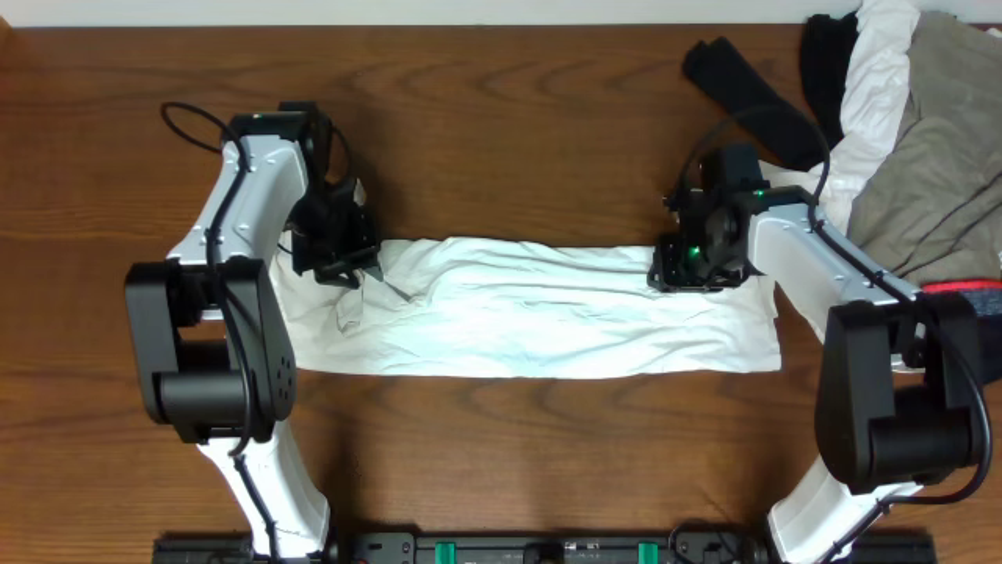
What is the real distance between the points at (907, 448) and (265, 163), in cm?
53.2
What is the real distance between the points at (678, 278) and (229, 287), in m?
0.519
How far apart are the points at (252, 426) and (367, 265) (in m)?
0.312
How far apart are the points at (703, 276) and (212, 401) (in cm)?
53.8
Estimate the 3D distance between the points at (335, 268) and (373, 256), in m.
0.044
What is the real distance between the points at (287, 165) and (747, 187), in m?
0.453
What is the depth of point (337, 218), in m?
0.765
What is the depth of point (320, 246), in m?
0.777
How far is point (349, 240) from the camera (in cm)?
79.2
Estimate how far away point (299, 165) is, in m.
0.640
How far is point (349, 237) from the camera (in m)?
0.791
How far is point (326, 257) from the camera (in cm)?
79.6
